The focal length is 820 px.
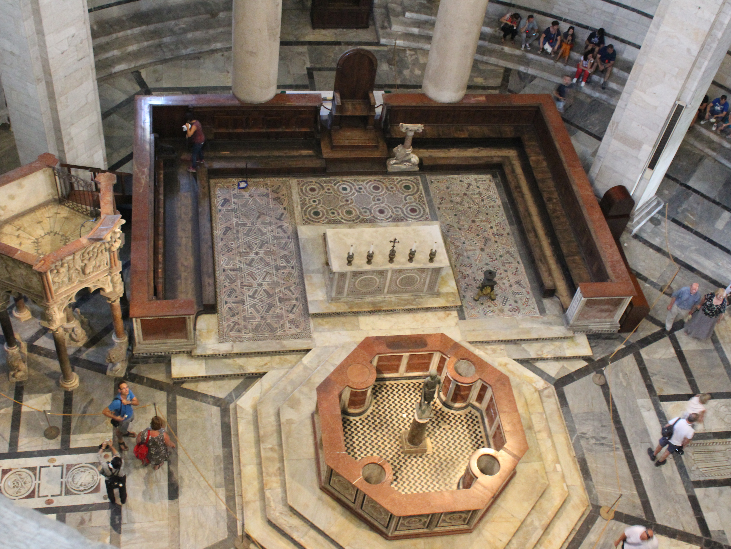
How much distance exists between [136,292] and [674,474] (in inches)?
269

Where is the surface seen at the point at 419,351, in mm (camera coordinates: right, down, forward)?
(649, 912, 9813)

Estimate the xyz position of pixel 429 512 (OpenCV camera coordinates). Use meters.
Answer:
(0.65, 2.41, 8.34)

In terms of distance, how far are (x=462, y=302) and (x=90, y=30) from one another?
6.07 meters

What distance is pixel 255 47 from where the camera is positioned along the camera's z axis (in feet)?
38.5

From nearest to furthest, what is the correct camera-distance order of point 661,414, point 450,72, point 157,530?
point 157,530
point 661,414
point 450,72

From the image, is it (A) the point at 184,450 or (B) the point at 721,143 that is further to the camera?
(B) the point at 721,143

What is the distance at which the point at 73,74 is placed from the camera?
10449 mm

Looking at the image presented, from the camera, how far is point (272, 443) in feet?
31.4

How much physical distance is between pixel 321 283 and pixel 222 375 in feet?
6.22

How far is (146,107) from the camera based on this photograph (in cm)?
1206

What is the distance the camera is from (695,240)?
1280 centimetres

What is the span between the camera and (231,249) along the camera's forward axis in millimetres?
11487

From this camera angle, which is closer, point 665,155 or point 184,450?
point 184,450

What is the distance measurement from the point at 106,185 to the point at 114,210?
293 mm

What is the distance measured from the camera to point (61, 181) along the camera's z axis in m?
9.40

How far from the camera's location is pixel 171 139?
12505 mm

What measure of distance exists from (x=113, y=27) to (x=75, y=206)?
5.70m

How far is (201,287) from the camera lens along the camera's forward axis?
10.8 m

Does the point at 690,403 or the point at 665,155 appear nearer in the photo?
the point at 690,403

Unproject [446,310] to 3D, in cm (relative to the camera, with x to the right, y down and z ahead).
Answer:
(110, 48, 1119)

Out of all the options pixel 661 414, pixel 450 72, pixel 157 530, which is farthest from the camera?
pixel 450 72

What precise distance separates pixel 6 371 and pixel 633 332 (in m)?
8.19
